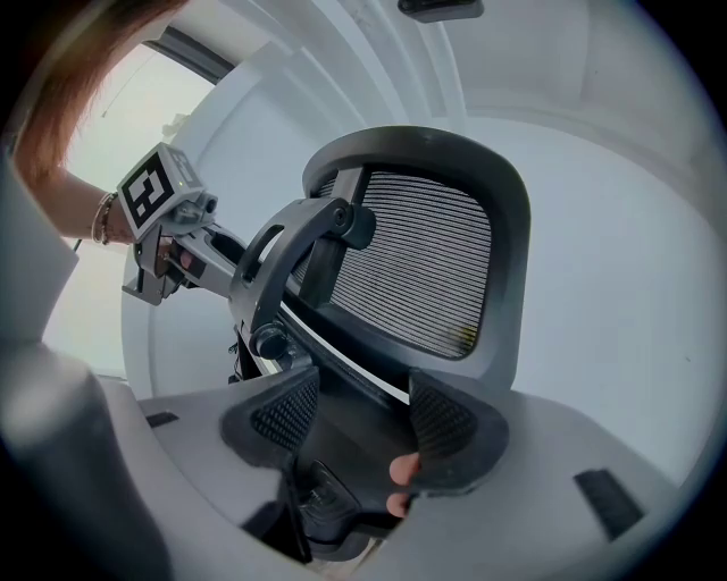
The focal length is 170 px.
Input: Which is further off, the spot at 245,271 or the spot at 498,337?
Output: the spot at 245,271
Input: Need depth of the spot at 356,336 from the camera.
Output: 4.3in
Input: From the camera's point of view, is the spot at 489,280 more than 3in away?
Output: yes
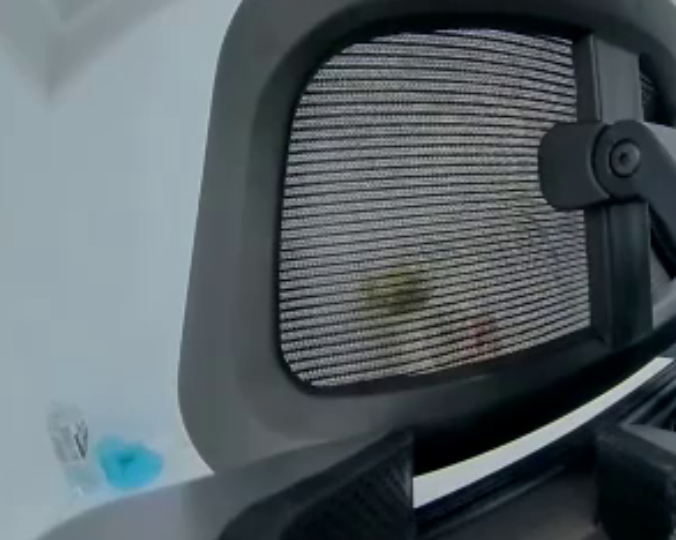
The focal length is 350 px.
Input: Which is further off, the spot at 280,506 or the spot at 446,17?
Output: the spot at 446,17
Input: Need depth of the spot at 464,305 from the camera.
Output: 4.0in
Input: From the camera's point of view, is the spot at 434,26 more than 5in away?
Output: no
